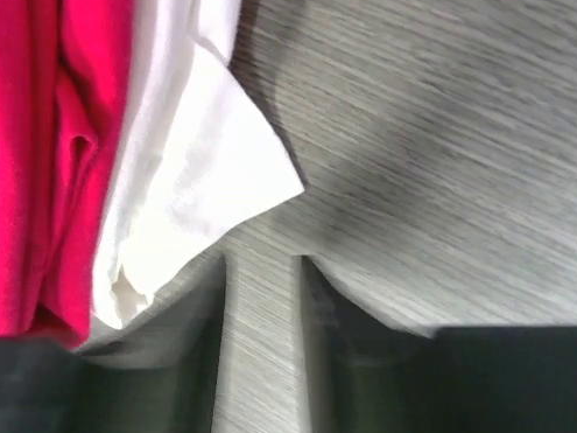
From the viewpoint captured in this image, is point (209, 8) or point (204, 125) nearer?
point (209, 8)

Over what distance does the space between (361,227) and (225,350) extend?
9.7cm

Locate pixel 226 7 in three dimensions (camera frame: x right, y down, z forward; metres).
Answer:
(-0.015, -0.051, 0.110)

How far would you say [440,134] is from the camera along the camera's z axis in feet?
0.401

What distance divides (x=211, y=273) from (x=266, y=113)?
0.052 meters

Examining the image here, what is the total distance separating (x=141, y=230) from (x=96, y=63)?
6.4 centimetres

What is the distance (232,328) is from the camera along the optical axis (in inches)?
7.73

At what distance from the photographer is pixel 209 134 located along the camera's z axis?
0.439 ft

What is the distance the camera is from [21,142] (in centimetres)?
9.0

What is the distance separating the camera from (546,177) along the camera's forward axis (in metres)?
0.116

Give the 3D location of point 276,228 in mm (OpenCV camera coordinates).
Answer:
(-4, 4, 160)

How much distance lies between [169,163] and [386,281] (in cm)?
7.8

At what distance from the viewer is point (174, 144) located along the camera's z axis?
5.10 inches

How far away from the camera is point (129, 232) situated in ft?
0.458

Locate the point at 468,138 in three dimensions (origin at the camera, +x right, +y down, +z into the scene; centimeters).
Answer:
(4.7, -2.0, 12.0)

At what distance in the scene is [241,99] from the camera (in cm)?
13.2

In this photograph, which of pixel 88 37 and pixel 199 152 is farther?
pixel 199 152

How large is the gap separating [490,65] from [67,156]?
0.326 feet

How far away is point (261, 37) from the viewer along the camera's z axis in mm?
131

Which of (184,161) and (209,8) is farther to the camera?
(184,161)

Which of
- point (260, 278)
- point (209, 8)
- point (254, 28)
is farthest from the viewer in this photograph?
point (260, 278)

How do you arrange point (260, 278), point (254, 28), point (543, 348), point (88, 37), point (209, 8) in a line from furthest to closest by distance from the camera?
point (260, 278) → point (254, 28) → point (209, 8) → point (88, 37) → point (543, 348)
